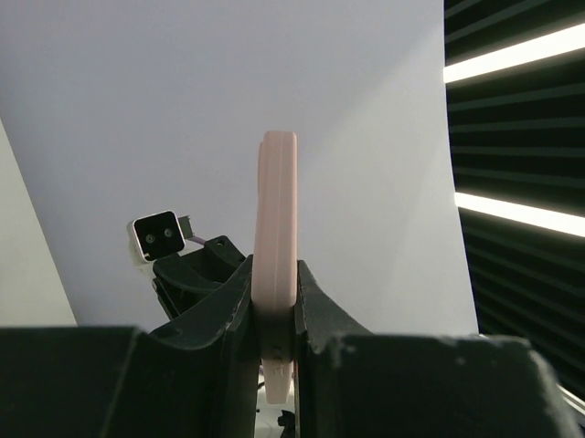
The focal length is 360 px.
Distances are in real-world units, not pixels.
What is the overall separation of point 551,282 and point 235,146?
6.958 feet

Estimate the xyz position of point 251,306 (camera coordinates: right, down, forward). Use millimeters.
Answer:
(-11, 23, 100)

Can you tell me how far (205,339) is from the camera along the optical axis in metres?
0.07

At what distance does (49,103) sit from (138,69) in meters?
0.17

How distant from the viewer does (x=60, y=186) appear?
696 millimetres

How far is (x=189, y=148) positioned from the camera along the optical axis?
2.428ft

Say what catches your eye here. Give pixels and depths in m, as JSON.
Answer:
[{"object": "phone case", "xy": [277, 228], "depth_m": 0.109}]

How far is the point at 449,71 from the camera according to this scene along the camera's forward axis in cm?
251.6

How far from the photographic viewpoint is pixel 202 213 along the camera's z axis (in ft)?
2.54

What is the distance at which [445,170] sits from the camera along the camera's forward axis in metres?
0.91

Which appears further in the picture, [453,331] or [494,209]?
[494,209]

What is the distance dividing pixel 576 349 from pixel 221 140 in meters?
2.35

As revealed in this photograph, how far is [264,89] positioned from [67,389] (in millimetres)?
787

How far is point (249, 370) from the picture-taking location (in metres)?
0.10

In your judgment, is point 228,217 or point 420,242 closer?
point 228,217

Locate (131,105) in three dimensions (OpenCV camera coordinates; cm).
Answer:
(-31.2, -23.1, 69.8)

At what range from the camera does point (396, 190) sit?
883mm

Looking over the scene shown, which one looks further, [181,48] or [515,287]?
[515,287]
